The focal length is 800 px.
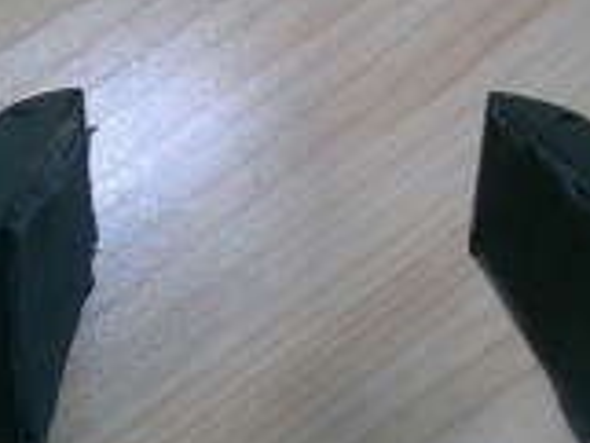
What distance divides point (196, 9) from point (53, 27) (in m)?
0.027

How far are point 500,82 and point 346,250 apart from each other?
0.176ft

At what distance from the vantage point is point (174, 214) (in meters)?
0.130

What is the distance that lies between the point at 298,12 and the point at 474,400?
0.254 feet

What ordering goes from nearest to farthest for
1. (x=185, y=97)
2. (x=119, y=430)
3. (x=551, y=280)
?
(x=551, y=280)
(x=119, y=430)
(x=185, y=97)

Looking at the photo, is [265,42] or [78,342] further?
[265,42]

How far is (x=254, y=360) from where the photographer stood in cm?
12.6

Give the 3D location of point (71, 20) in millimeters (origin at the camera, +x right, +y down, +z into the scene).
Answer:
(-39, -35, 135)

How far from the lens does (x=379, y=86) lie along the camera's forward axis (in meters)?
0.153

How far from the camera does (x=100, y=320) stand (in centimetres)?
12.0

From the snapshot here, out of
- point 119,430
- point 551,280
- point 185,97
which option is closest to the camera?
point 551,280

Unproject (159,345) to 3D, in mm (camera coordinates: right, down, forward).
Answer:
(-21, 19, 122)

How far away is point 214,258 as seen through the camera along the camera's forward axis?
0.130 metres

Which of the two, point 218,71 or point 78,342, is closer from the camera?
point 78,342

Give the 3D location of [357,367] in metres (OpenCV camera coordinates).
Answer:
(0.010, 0.024, 0.132)

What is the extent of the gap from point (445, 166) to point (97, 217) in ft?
0.217

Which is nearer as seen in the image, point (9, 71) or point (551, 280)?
point (551, 280)

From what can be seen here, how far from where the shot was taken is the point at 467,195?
0.152 m

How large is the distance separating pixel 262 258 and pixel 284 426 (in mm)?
27

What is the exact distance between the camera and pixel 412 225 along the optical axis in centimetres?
14.5

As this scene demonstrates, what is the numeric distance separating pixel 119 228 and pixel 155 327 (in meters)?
0.017

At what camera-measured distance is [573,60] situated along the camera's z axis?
174mm

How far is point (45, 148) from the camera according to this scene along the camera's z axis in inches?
3.36
